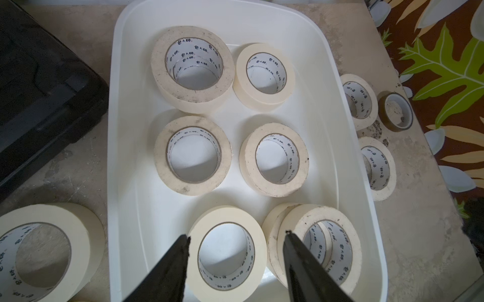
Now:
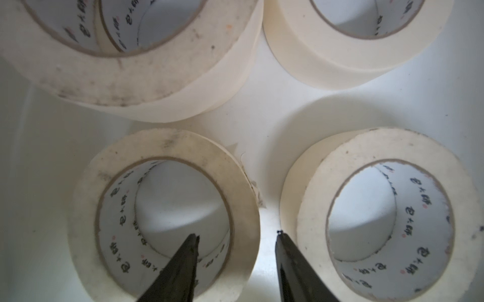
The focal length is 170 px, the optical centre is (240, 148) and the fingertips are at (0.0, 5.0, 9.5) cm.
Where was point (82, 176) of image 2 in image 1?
[162, 131]
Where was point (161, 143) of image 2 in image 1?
[194, 121]
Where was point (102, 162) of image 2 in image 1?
[170, 126]
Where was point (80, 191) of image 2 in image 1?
[160, 136]
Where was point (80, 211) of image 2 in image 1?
[160, 144]
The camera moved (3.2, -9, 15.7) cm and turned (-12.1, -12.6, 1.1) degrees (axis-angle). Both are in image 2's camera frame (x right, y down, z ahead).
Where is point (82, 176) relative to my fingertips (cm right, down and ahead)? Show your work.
Match in image 1: (162, 131)
Lens distortion: small
With the camera's turn undone = (162, 131) rotated by (12.1, 12.6, -1.1) degrees = (201, 97)
Parallax in x = 201 - 82 = 119 px
Pixels from centre = 201 - 240 = -39 px
Depth = (focal length * move right - pixels from centre * move ahead) / parallax = (170 * 3.2 - (-39) * 15.7) / 119 = (544 - (-612.3)) / 119 = 1156.3 / 119 = 9.7 cm
Right of the camera = (x - centre x) * depth / focal length = (82 - 240) * 9.7 / 170 = -9.0 cm
Down from the camera = (y - centre y) * depth / focal length = (176 - 148) * 9.7 / 170 = 1.6 cm
Offset = (right, down, depth) - fingertips = (-9.0, 1.6, 9.7) - (0.0, 5.0, 9.5) = (-9.0, -3.4, 0.2) cm
Would closing now pinch that exact spot? no
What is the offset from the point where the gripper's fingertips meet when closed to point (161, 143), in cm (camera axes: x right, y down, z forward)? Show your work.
Match in image 1: (194, 121)
Lens distortion: small
With the camera's turn undone = (194, 121) rotated by (12.1, 12.6, -1.1) degrees = (230, 84)
Parallax in x = 230 - 161 = 69 px
Pixels from centre = 230 - 240 = -10 px
Depth = (focal length * move right - pixels from centre * move ahead) / parallax = (170 * 3.2 - (-10) * 15.7) / 69 = (544 - (-157)) / 69 = 701 / 69 = 10.2 cm
Right of the camera = (x - centre x) * depth / focal length = (161 - 240) * 10.2 / 170 = -4.7 cm
Down from the camera = (y - centre y) * depth / focal length = (143 - 148) * 10.2 / 170 = -0.3 cm
Offset = (right, down, depth) - fingertips = (-4.7, -0.3, 10.2) - (0.0, 5.0, 9.5) = (-4.7, -5.3, 0.7) cm
Would closing now pinch that exact spot? no
